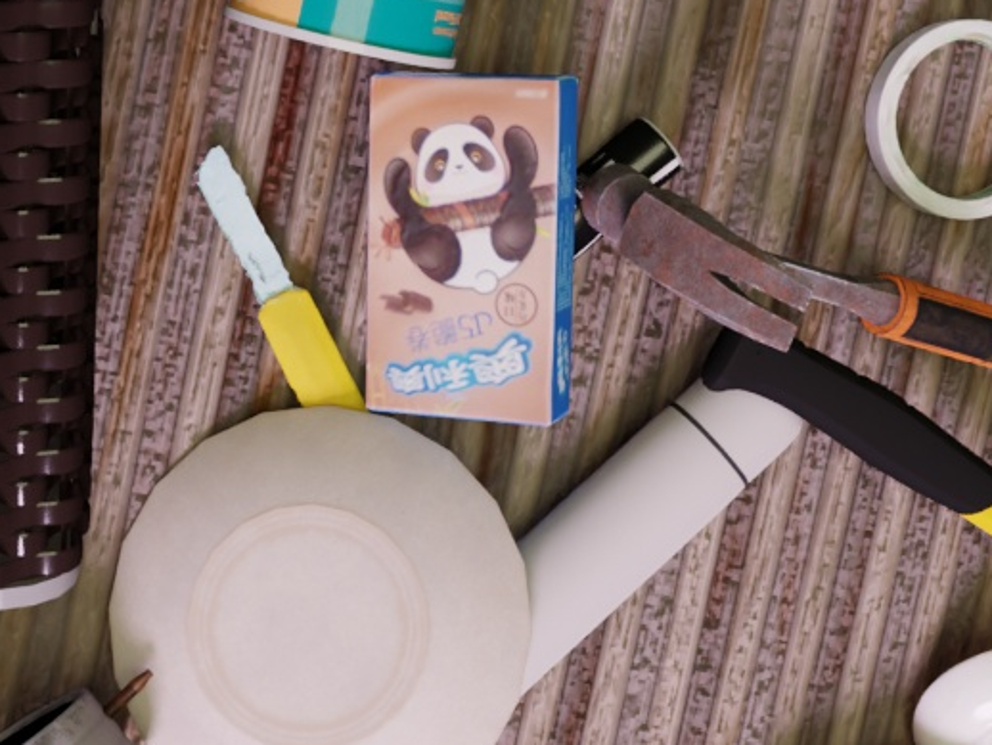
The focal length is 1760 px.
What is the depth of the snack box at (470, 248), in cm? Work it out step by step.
Edge pixels: (474, 74), (466, 420)
Actual span ≈ 15.2 cm
Span in the image = √((474 − 466)² + (420 − 74)²) = 346 px
Distance from the camera = focal length × actual span ÷ span in the image = 1760 × 15.2 ÷ 346 = 77.3 cm
